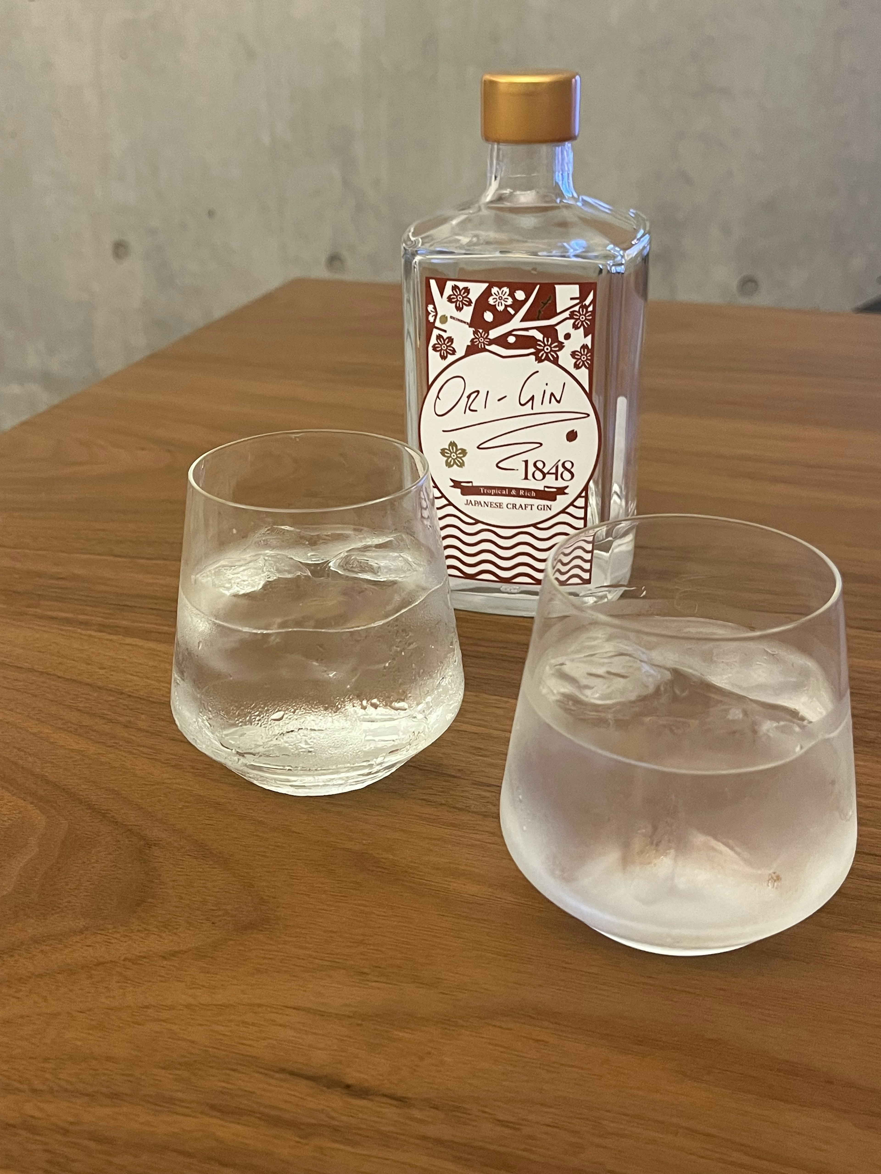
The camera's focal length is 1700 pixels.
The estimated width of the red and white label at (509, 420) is 66 millimetres.
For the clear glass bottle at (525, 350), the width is 85 millimetres.
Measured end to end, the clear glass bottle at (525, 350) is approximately 199 millimetres.
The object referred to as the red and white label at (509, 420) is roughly 112 millimetres long.
